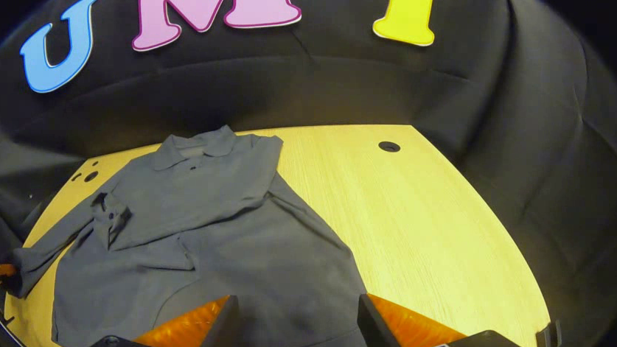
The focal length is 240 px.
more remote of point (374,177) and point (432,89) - point (432,89)
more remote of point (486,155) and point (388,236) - point (486,155)
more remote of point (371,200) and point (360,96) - point (360,96)
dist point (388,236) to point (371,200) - 8.6 cm
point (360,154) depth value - 51.5 cm
